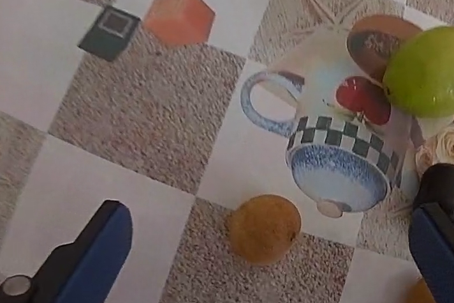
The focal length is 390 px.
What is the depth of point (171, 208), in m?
0.142
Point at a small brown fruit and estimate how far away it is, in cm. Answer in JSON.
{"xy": [265, 227], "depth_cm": 12.7}
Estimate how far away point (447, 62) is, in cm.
14.6
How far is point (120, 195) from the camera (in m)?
0.140
